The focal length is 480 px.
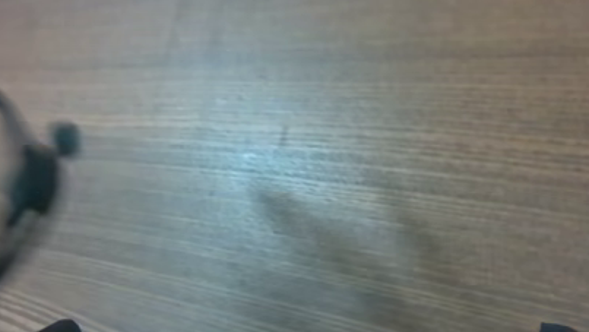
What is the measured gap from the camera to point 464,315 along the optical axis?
7.90 inches

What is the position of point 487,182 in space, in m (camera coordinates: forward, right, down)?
(0.209, 0.087, 0.007)

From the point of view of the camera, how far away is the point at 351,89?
0.823 feet

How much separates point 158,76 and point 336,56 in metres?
0.129

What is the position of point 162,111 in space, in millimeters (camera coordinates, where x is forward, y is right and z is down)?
(312, -85, -35)

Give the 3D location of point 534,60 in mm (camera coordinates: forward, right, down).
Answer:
(210, 109, -48)

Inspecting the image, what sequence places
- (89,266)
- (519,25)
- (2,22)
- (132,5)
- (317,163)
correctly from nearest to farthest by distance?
(519,25), (317,163), (89,266), (132,5), (2,22)

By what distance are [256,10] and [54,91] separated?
182mm

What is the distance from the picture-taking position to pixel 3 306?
1.132ft

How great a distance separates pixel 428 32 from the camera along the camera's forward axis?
0.237 m

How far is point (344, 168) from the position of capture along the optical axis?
24.3cm

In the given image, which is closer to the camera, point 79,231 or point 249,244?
point 249,244

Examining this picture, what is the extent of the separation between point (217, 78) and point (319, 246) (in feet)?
0.413

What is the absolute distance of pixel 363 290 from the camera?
22.4 centimetres

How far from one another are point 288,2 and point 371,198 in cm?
13.1

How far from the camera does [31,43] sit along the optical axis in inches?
15.78

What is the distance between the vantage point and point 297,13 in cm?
27.9

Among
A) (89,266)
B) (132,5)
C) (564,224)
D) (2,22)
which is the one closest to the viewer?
(564,224)

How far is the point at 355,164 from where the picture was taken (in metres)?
0.240

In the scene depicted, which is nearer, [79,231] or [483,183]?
[483,183]

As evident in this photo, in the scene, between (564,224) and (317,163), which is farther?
(317,163)

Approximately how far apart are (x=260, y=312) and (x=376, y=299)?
6.4 centimetres

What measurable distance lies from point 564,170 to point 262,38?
18.0 centimetres
